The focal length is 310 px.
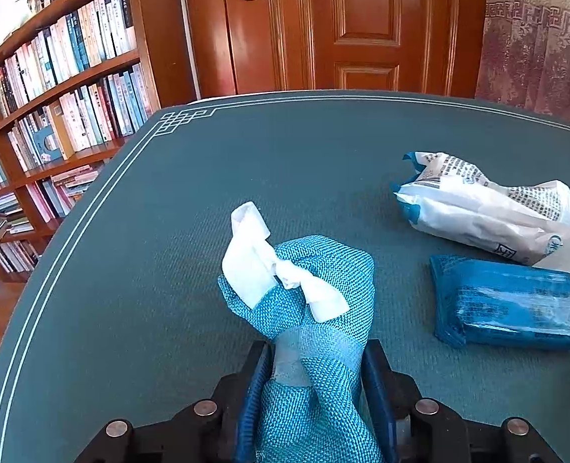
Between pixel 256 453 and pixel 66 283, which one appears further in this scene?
pixel 66 283

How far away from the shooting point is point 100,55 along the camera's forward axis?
0.657 m

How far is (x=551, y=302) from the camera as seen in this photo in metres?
0.110

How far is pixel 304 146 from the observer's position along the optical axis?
27.8 centimetres

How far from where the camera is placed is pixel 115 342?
0.151 meters

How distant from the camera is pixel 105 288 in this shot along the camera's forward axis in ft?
0.598

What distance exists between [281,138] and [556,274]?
256 millimetres

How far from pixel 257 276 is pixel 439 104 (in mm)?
366

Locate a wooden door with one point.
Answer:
[353, 3]

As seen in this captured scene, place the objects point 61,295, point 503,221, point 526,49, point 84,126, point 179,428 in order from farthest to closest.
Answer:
point 84,126
point 526,49
point 61,295
point 503,221
point 179,428

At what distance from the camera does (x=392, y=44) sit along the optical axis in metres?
0.720

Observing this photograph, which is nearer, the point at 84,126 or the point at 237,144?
the point at 237,144

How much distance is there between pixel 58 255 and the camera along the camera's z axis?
0.216 metres

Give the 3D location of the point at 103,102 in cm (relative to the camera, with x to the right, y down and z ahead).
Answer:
(-54.8, -40.0, 75.3)

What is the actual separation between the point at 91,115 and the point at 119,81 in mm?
158

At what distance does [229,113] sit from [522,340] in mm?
374

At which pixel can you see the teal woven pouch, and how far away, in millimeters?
[318, 347], 89 millimeters

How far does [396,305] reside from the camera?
14.8 centimetres

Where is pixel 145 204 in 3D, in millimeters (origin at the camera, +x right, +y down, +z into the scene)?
(-119, -26, 244)
